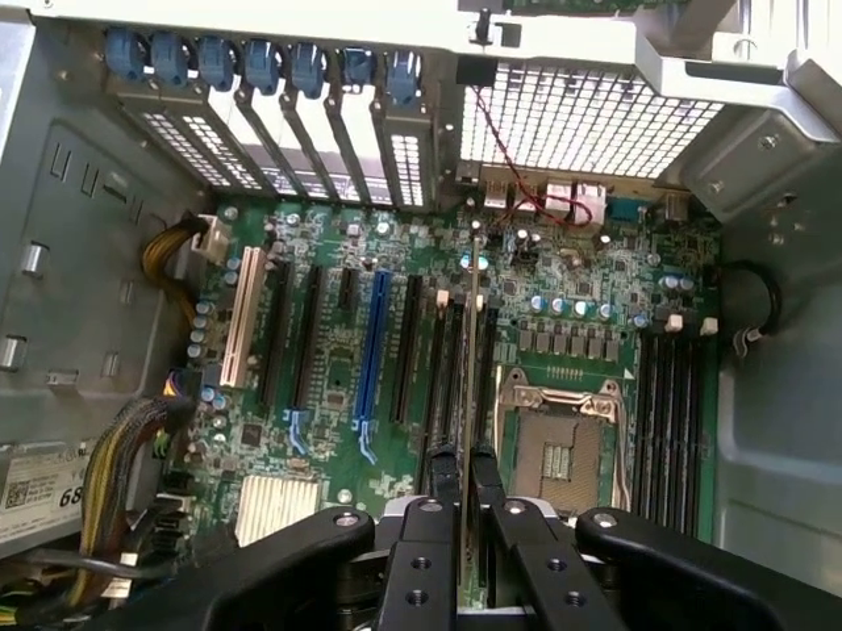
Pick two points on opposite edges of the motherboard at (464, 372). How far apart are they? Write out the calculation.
True size ≈ 27.0 cm
Opposite edges: (186, 371), (640, 373)
Size in pixels = √((640 − 186)² + (373 − 371)²) = 454 px
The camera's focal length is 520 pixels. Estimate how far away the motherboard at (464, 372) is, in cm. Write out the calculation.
Depth = focal length × true size ÷ size in pixels = 520 × 27.0 ÷ 454 = 30.9 cm
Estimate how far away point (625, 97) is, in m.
0.211
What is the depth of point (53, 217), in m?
0.212
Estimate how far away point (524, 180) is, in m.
0.308
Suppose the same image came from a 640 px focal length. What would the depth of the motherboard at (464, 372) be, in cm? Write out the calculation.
Depth = focal length × true size ÷ size in pixels = 640 × 27.0 ÷ 454 = 38.1 cm
